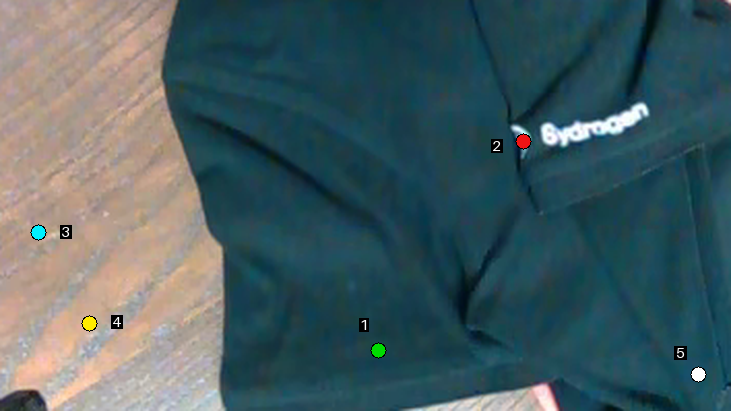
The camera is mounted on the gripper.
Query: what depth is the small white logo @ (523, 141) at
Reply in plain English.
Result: It's roughly 30.1 cm from the lens.
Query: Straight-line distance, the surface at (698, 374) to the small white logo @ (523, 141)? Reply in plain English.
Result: ~13.1 cm
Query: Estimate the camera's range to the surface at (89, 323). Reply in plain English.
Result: It's roughly 29.9 cm from the lens.
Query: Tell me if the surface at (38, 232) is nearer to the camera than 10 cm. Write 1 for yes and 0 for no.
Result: 0
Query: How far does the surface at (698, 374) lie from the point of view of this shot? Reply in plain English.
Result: Roughly 29.7 cm from the viewpoint.
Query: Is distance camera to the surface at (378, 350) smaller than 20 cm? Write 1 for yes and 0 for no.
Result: 0
